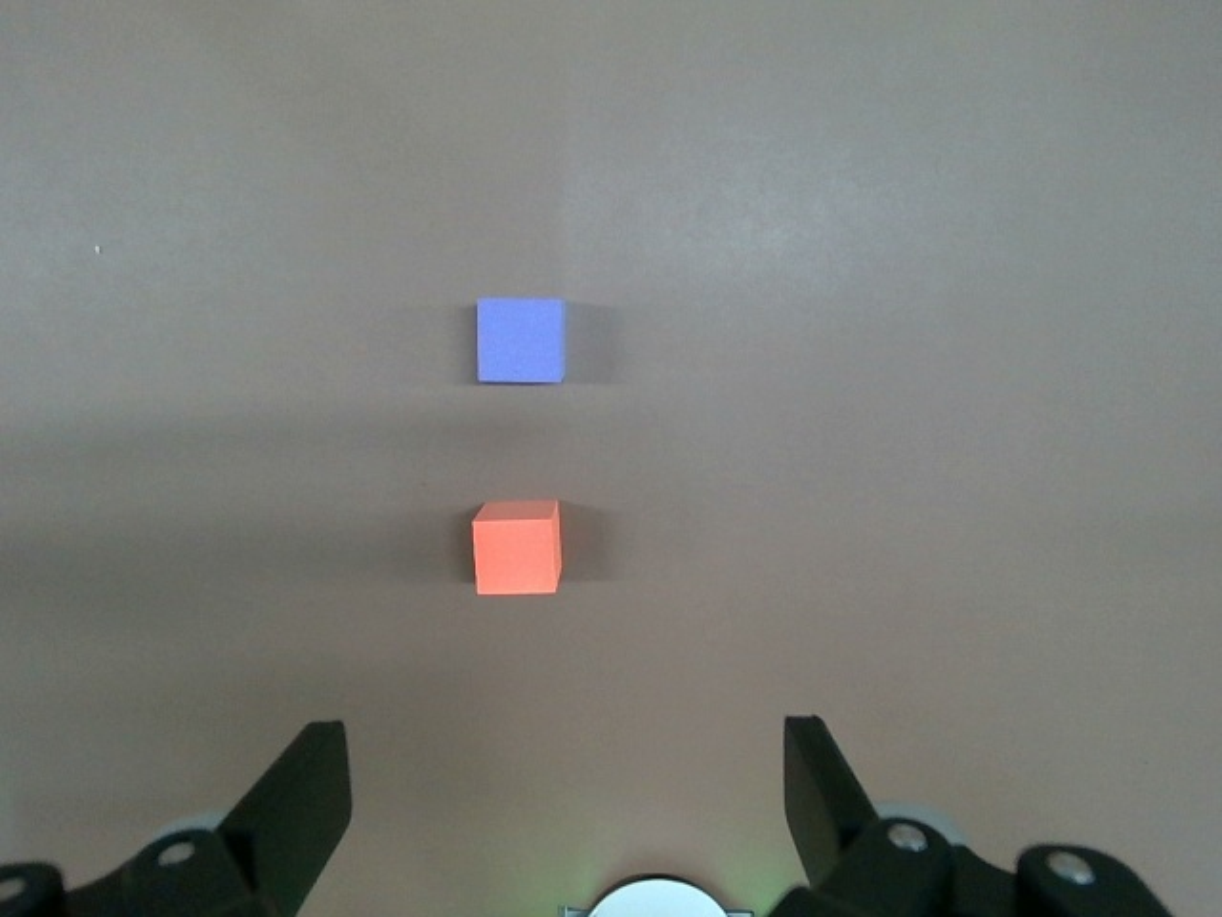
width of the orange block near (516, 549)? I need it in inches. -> Best guess: 2.7 in.
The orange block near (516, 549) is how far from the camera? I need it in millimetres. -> That's 569 mm.
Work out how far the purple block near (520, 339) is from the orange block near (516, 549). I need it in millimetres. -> That's roughly 160 mm.
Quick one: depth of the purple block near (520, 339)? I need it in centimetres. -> Its depth is about 53.4 cm.
